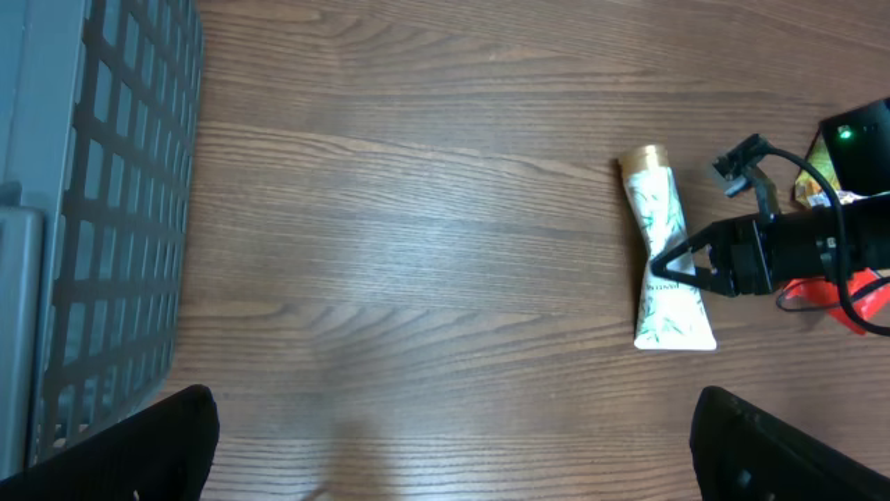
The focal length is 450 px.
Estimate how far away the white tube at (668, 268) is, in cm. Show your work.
Real size ≈ 20.9 cm
Edge pixels: (658, 145), (675, 348)
Apparent size = sqrt((675 - 658)^2 + (348 - 145)^2) = 204 px
Depth = focal length * real size / apparent size = 450 * 20.9 / 204 = 46.1 cm
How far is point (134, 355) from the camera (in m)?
0.270
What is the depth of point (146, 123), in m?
0.261
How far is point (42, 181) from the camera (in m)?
0.155
